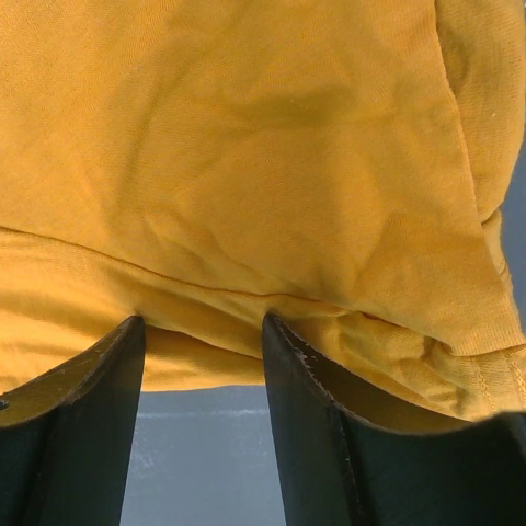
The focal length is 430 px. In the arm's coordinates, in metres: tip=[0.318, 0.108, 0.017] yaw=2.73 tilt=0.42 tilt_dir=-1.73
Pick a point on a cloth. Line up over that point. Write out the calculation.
Cloth: at (197, 167)
Going straight down, the gripper lands at: (202, 324)
Error right in the picture ≈ 0.000 m
Error up in the picture ≈ 0.056 m
Picture right, in the arm's axes = (cos(yaw), sin(yaw)) = (cos(2.73), sin(2.73)) = (-0.916, 0.400)
Picture up, in the arm's axes = (-sin(yaw), cos(yaw)) = (-0.400, -0.916)
Move = error right · picture right + error up · picture up = 0.000 · (-0.916, 0.400) + 0.056 · (-0.400, -0.916) = (-0.022, -0.051) m
Goal = tip + move = (0.318, 0.108) + (-0.022, -0.051) = (0.296, 0.057) m
Distance to move = √((-0.022)² + (-0.051)²) = 0.056 m
Already lined up (within 0.02 m)? 0.056 ≥ 0.02, so no
